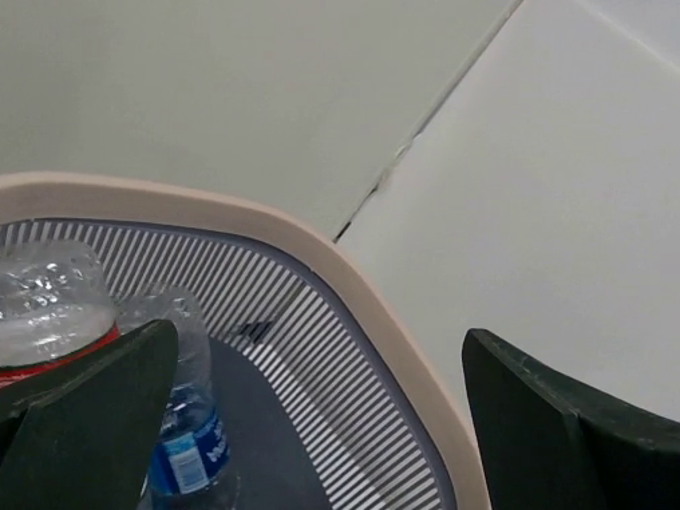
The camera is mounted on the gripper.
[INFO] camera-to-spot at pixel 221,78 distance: 399 mm
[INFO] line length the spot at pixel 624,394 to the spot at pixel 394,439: 313 mm
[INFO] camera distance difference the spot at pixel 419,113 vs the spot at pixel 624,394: 101 mm
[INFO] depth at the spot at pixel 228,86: 409 mm
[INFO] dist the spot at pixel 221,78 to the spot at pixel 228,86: 11 mm
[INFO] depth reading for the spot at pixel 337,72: 474 mm
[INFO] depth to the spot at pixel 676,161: 477 mm
